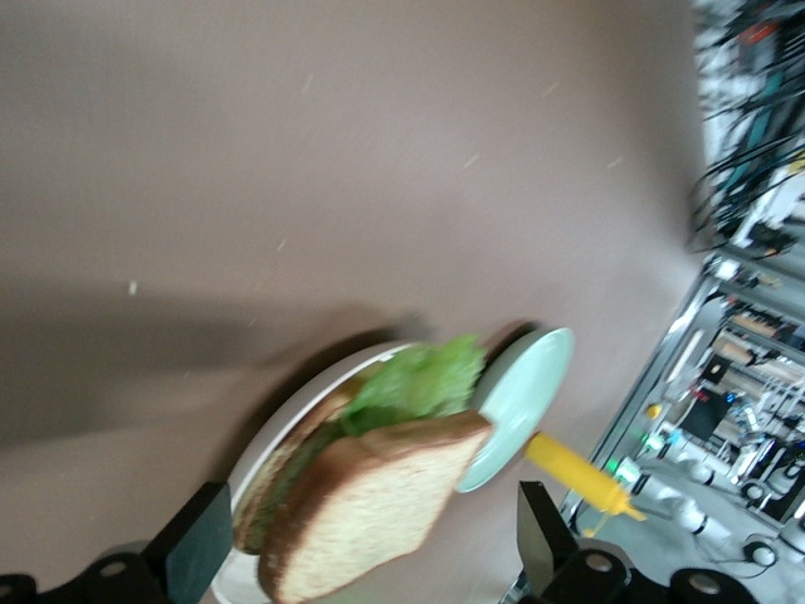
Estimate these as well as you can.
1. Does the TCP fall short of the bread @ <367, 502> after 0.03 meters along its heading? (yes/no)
yes
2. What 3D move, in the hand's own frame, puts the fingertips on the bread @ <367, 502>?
left 0.008 meters, then down 0.037 meters, then forward 0.065 meters
